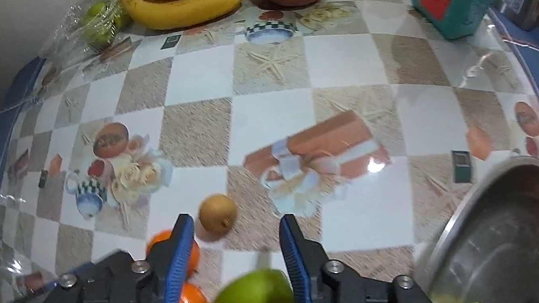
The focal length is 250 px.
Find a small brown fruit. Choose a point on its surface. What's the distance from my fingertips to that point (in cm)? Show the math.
Where the fingertips would meet: pixel (235, 225), depth ≈ 12.9 cm
Small brown fruit: pixel (218, 210), depth ≈ 15.1 cm
Ahead = object depth - fingertip depth = 15.1 - 12.9 = 2.2 cm
Right of the fingertips ≈ -1.1 cm
Down from the fingertips ≈ -0.4 cm
Total distance = sqrt(ahead^2 + right^2 + down^2) = sqrt(2.2^2 + (-1.1)^2 + (-0.4)^2) = 2.5 cm
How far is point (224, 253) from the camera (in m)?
0.16
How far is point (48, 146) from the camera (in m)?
0.28
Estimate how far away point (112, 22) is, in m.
0.28
